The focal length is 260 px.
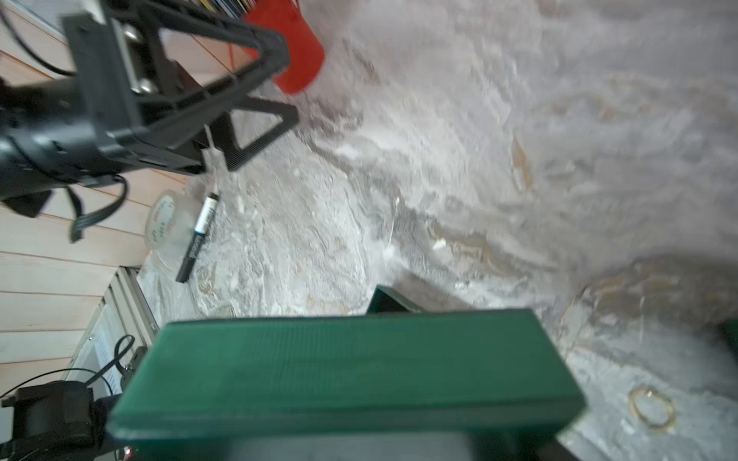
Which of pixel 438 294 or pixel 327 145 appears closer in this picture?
pixel 438 294

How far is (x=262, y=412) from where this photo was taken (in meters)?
0.043

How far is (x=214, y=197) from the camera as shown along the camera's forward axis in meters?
0.435

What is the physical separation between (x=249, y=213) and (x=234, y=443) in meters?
0.379

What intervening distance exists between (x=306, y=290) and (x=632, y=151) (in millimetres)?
315

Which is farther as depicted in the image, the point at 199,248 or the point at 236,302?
the point at 199,248

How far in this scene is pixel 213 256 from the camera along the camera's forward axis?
0.410m

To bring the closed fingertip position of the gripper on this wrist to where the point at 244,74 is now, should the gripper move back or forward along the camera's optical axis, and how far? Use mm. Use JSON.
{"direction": "forward", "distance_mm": 39}

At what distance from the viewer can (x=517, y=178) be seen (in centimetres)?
22.8

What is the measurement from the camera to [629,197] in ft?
0.621

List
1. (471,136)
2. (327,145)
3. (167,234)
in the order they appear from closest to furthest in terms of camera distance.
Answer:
(471,136) → (327,145) → (167,234)

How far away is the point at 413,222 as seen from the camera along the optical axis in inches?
10.40

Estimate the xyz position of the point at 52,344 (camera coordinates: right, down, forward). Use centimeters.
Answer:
(-62.0, 22.5, 52.8)

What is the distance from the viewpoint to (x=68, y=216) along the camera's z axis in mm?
446

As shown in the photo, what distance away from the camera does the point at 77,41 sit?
12.2cm

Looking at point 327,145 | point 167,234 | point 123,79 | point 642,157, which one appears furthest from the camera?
point 167,234

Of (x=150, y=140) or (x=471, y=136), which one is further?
(x=471, y=136)

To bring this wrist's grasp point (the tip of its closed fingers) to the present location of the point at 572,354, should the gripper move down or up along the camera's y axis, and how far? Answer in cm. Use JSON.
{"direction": "down", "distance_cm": 3.3}

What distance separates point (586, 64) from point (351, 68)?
26.2 centimetres

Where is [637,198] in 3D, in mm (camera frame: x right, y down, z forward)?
(206, -19, 187)

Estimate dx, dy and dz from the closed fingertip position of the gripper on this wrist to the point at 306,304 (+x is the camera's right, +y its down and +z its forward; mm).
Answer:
(-57, 33, 207)

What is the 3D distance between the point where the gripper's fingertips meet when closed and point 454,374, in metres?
0.057

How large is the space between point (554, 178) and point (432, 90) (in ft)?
0.506

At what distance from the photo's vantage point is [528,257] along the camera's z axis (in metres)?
0.210

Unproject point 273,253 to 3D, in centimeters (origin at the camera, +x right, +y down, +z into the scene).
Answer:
(-10.9, 3.3, 34.8)

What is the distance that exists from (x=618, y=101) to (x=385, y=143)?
0.662ft

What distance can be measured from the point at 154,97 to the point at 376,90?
0.868 feet
